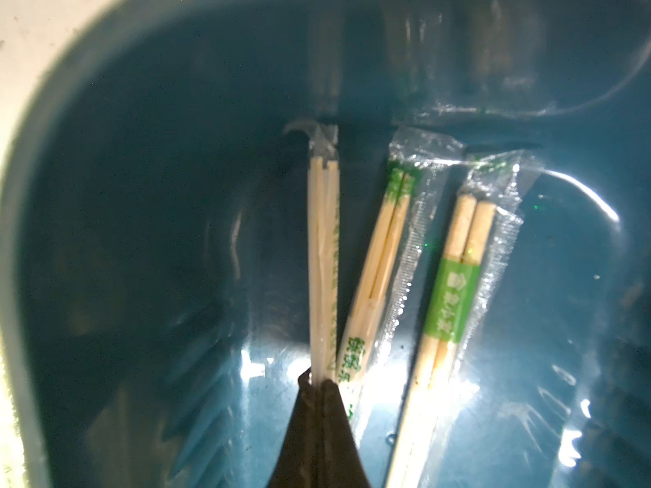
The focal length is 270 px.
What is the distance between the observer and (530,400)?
10.3cm

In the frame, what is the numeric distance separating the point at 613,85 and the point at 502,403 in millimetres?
100

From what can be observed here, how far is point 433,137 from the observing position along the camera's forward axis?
85 mm

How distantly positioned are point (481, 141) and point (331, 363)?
3.31 inches

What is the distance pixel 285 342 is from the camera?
10.9 centimetres

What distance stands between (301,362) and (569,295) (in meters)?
0.098

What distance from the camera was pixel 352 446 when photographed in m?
0.066

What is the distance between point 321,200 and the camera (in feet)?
0.294

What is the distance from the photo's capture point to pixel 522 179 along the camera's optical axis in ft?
0.282

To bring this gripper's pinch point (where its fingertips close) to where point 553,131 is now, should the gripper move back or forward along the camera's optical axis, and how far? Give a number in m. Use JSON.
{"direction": "back", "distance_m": 0.019}

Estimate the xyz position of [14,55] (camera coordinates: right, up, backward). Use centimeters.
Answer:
(-12.1, 6.9, -10.3)

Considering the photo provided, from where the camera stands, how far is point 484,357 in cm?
10.3

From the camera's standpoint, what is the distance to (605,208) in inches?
3.38

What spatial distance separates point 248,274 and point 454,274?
73 mm

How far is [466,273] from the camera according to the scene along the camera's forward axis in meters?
0.094

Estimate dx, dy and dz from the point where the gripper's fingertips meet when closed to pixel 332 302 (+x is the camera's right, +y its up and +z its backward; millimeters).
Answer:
(4, 30, -2)

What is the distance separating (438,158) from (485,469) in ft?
0.384

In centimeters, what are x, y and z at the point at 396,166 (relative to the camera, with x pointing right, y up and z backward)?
(2.3, 2.4, -9.0)

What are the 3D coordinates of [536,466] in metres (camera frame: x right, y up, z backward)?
(0.082, -0.082, -0.109)

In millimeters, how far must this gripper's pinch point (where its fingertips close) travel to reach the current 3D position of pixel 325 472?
34

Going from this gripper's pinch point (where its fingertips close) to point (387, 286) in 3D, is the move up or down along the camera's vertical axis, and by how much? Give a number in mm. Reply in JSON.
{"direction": "up", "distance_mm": 35}

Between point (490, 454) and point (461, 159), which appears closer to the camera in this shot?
point (461, 159)

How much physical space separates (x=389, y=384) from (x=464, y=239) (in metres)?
0.060

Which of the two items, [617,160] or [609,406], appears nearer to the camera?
[617,160]
